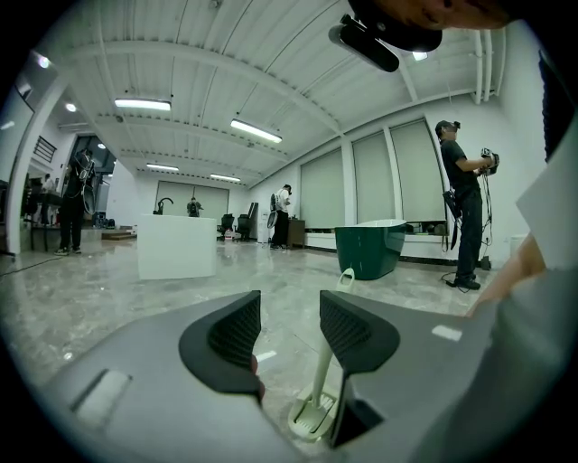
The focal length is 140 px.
Prompt: From the camera, how far is the white block? Give it in m. If it isn't there, say "null".
Response: Roughly 0.98 metres

Prompt: is the dark green bathtub closer than 0.51 metres to the camera
(Y/N)
If it isn't there, say "null".
Response: N

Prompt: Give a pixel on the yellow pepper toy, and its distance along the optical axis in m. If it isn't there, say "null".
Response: null

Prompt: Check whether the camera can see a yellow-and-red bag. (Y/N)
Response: N

